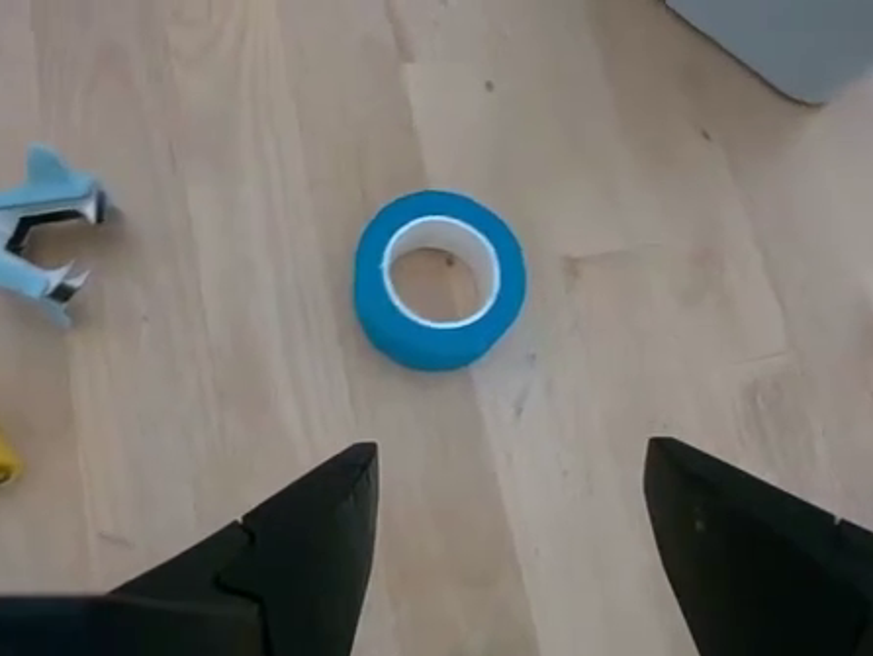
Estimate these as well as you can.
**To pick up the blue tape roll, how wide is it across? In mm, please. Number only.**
61

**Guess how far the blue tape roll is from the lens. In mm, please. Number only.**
230

